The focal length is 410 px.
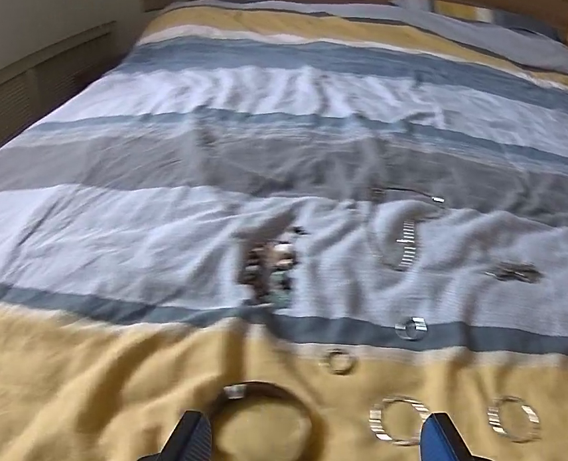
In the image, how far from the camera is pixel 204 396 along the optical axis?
0.252 metres

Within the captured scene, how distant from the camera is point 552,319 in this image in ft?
1.004

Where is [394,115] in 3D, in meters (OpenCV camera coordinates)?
(0.186, -0.207, 0.678)

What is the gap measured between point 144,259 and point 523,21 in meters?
1.806

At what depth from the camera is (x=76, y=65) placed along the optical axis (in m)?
1.650

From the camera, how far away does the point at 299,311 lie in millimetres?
319

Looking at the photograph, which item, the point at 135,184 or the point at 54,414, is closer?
the point at 54,414

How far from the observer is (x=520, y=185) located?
503 mm

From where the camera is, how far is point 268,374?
26.8 centimetres

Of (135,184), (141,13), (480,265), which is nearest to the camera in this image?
(480,265)

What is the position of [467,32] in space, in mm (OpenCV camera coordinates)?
(668, -799, 1333)

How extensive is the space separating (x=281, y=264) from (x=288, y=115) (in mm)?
381

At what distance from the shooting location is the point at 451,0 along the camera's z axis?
4.889 feet

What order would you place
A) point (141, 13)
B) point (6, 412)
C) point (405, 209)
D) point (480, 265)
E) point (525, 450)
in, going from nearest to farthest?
point (525, 450)
point (6, 412)
point (480, 265)
point (405, 209)
point (141, 13)

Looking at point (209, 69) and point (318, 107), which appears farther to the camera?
point (209, 69)

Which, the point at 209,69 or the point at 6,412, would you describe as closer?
the point at 6,412

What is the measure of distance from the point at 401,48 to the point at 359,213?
39.20 inches

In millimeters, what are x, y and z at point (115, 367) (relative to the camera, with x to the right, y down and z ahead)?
(-128, 96, 275)

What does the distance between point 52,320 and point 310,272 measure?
23.4 centimetres

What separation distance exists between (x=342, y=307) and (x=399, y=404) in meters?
0.095

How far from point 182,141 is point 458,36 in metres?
1.234

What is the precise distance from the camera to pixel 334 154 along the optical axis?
1.769ft

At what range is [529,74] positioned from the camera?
1169 millimetres
